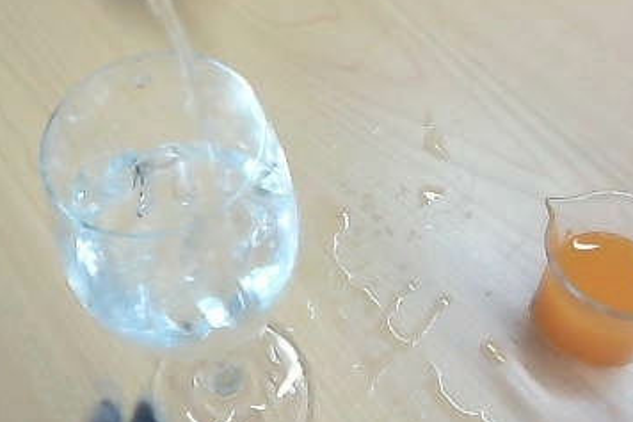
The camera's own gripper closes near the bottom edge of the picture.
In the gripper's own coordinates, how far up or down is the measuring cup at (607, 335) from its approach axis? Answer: 0.180 metres down
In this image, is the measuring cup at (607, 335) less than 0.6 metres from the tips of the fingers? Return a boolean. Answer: True
